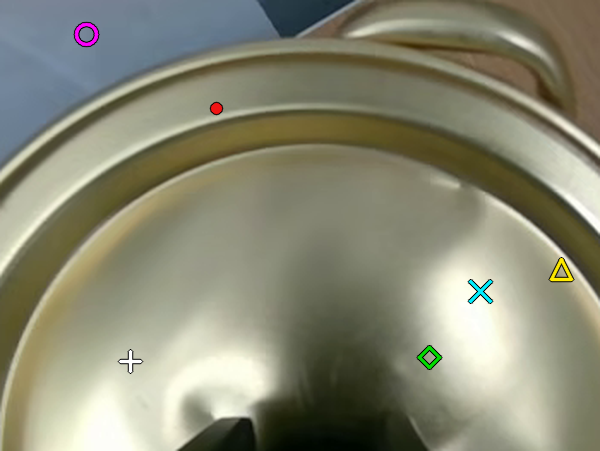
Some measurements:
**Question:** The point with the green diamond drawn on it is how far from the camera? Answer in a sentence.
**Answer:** That's 14.2 centimetres.

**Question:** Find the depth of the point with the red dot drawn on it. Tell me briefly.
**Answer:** 14.3 centimetres.

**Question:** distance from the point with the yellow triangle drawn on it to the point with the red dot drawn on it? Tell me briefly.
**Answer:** Roughly 8.0 centimetres in a straight line.

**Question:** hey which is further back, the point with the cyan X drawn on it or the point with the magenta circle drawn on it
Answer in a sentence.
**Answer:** the point with the magenta circle drawn on it

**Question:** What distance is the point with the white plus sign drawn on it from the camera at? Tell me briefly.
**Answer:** About 14.9 centimetres from the camera.

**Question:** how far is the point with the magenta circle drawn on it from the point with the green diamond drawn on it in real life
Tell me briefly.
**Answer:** approx 14.8 centimetres

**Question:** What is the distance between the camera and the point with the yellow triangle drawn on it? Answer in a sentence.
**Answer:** The depth is 13.6 centimetres.

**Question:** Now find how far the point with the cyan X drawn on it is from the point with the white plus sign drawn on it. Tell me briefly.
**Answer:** Close to 7.8 centimetres.

